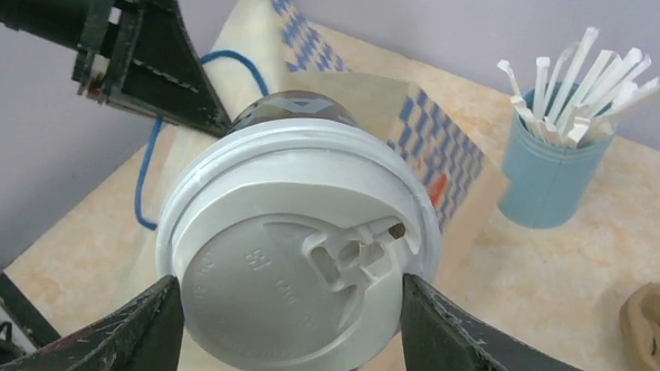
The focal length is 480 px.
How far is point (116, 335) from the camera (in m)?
0.094
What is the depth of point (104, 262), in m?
0.715
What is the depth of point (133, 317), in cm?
10.4
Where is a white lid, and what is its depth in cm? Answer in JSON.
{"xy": [292, 202], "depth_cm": 12.7}
